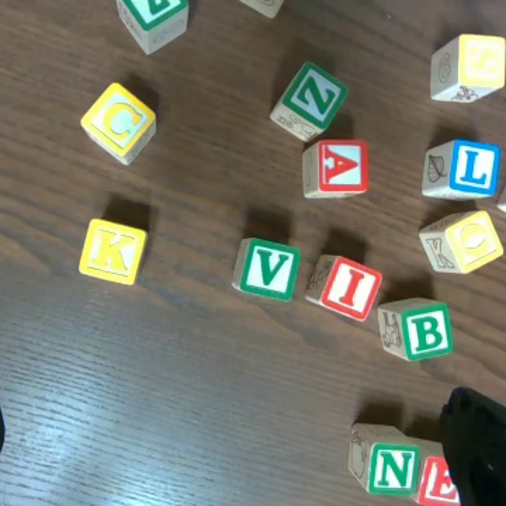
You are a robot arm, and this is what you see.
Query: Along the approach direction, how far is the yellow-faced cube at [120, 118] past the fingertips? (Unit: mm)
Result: Around 179 millimetres to go.
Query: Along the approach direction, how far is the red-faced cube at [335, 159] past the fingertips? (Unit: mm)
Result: Around 184 millimetres to go.
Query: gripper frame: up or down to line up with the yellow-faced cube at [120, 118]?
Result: Shift up.
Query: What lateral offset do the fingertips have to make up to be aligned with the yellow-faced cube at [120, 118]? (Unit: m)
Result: It's 0.052 metres to the left.
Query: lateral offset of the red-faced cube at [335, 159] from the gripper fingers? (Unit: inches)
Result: That's 2.6 inches to the right.
